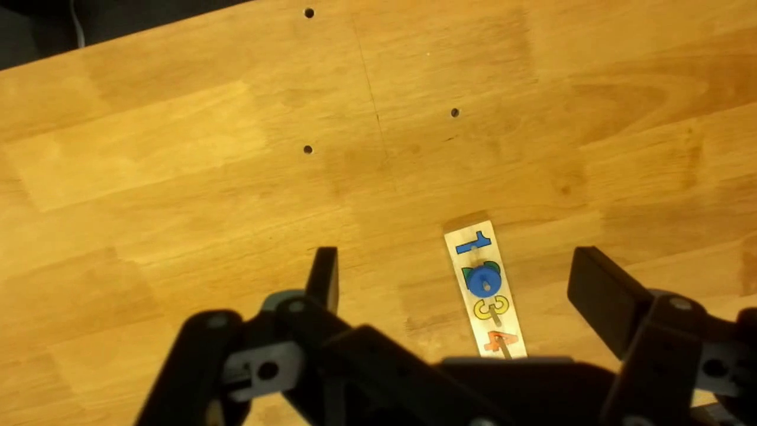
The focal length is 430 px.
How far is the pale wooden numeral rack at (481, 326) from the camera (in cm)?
50.3
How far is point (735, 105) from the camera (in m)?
0.45
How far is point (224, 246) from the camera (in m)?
0.50
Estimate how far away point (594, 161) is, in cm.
46.9
